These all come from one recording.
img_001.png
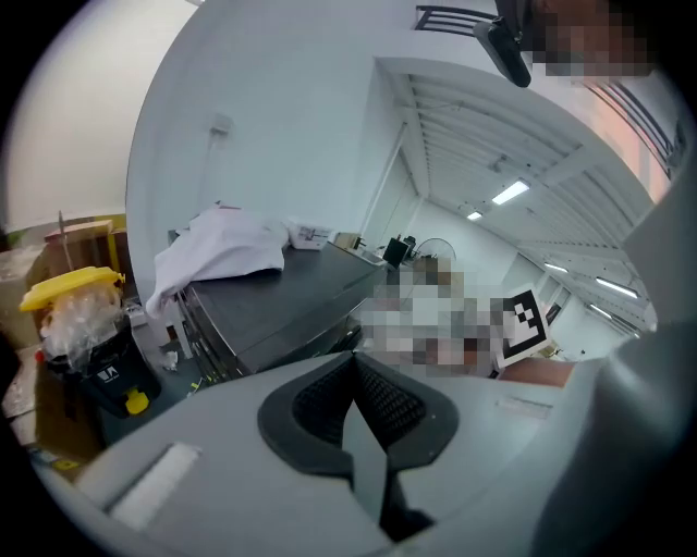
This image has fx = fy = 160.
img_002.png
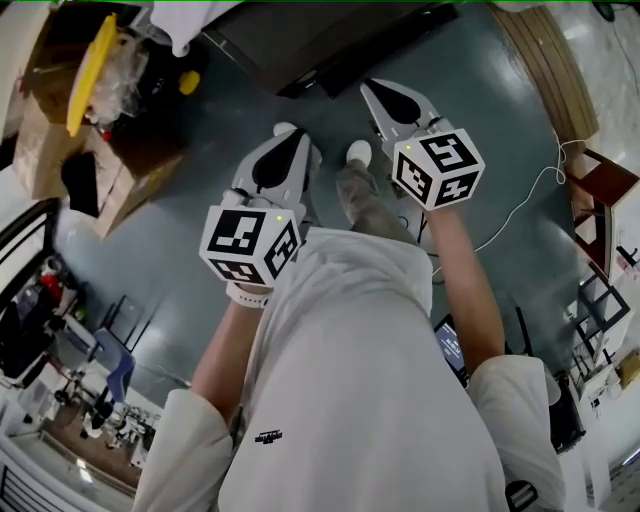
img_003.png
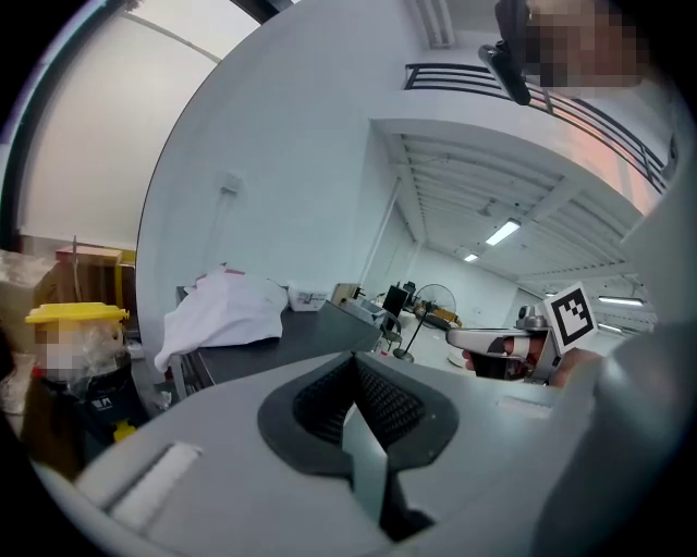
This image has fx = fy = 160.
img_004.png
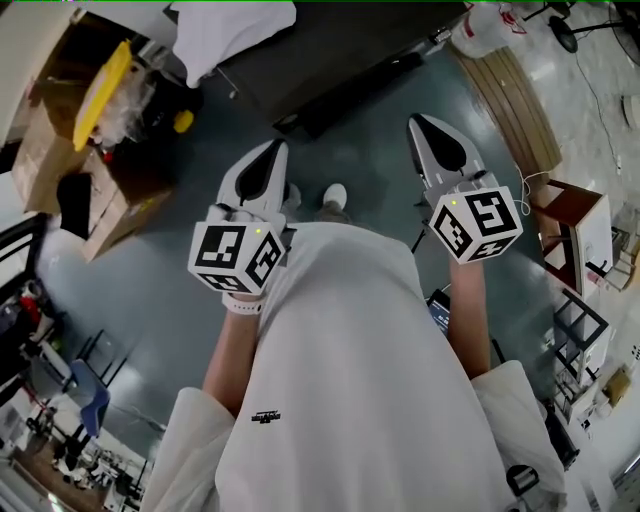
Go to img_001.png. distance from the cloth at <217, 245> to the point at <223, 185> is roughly sixty-nine centimetres
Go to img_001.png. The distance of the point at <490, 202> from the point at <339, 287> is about four hundred seventy-six centimetres.
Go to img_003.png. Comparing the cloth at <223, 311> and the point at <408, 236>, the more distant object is the point at <408, 236>.
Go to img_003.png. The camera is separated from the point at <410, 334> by three hundred seventy-seven centimetres.
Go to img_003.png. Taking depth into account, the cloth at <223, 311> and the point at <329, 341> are twenty-nine centimetres apart.
